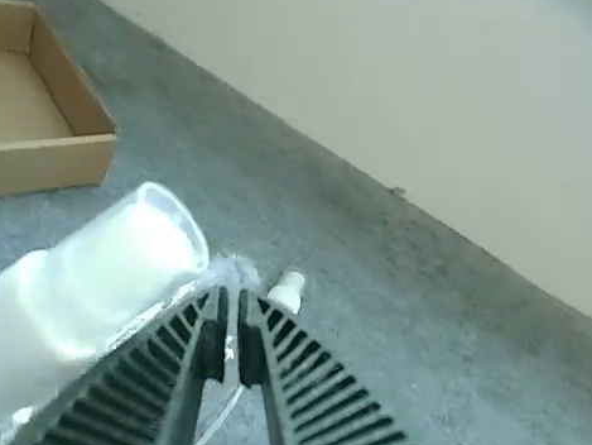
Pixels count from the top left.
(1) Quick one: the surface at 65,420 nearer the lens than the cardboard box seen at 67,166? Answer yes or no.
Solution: Yes
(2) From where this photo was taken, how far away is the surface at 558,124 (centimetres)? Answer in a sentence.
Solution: It's 44.3 cm away.
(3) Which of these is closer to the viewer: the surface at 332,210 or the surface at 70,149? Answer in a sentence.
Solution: The surface at 70,149 is closer.
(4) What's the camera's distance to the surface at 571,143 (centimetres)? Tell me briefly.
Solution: 44.7 cm.
